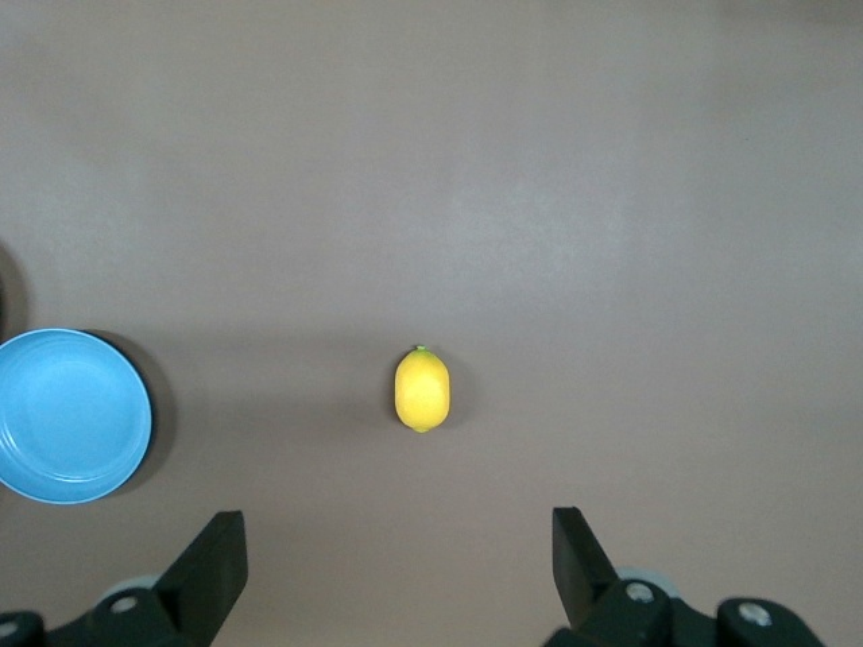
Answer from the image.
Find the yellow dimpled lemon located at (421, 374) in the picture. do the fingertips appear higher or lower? lower
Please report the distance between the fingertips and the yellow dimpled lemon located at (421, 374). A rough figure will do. 15 in
